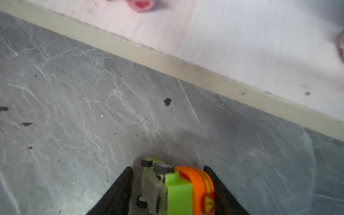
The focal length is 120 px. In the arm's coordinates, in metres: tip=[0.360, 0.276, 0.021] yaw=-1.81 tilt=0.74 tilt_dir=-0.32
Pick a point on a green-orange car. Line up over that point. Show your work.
Green-orange car: at (178, 190)
Where the gripper would land: (166, 173)
Error right in the picture ≈ 0.004 m
Error up in the picture ≈ 0.000 m
Picture right, in the arm's axes = (cos(yaw), sin(yaw)) = (cos(-1.81), sin(-1.81)) = (-0.237, -0.972)
Picture up, in the arm's axes = (-sin(yaw), cos(yaw)) = (0.972, -0.237)
Move = error right × picture right + error up × picture up = 0.004 × (-0.237, -0.972) + 0.000 × (0.972, -0.237) = (-0.001, -0.004) m
Goal = tip + move = (0.360, 0.276) + (-0.001, -0.004) = (0.359, 0.272) m
Length of the move = √((-0.001)² + (-0.004)²) = 0.004 m
Lined up before the move (within 0.02 m)? 0.004 < 0.02, so yes
